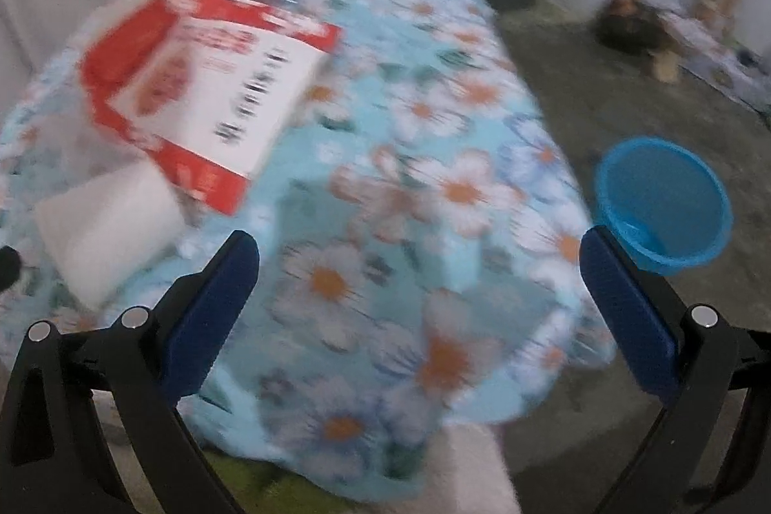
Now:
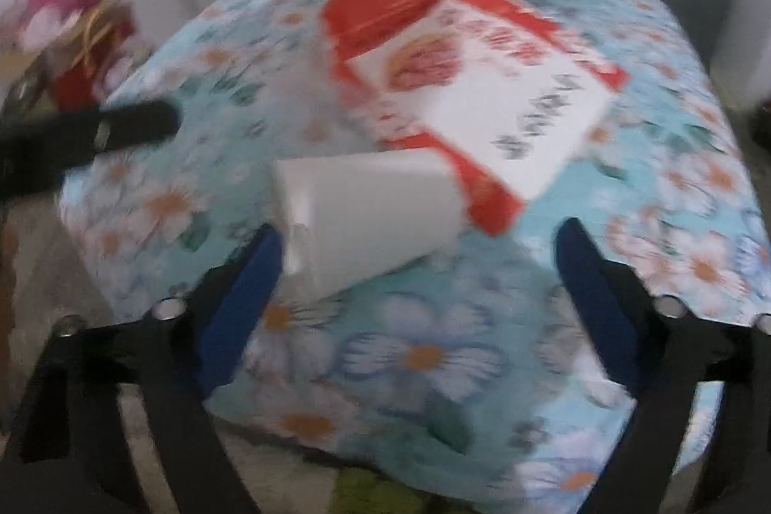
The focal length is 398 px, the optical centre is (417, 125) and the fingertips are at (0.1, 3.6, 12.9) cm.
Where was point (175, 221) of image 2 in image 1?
[21, 280]
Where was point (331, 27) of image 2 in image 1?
[88, 78]
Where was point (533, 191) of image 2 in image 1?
[250, 167]
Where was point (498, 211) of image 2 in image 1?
[227, 193]
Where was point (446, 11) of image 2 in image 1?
[182, 29]
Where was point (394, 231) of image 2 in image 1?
[128, 238]
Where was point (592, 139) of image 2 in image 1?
[312, 100]
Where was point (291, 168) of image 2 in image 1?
[44, 210]
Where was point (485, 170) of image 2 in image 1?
[209, 161]
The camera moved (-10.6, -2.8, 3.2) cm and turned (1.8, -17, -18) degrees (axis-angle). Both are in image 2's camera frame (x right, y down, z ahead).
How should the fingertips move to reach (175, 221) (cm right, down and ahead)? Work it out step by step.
In image 1: (21, 280)
Lens distortion: too large to triangulate
Depth ≈ 21.7 cm
Right of the camera ≈ -15.6 cm
Down from the camera ≈ 6.2 cm
Offset = (right, down, depth) − fingertips = (-15.6, 6.2, 21.7) − (0.1, 3.6, 12.9) = (-15.7, 2.6, 8.8) cm
Is that point where the fingertips would close? no
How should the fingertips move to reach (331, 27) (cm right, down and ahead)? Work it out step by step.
In image 1: (88, 78)
Lens distortion: too large to triangulate
Depth ≈ 29.1 cm
Right of the camera ≈ -6.5 cm
Down from the camera ≈ -7.5 cm
Offset = (right, down, depth) − fingertips = (-6.5, -7.5, 29.1) − (0.1, 3.6, 12.9) = (-6.6, -11.1, 16.2) cm
Is that point where the fingertips would close? no
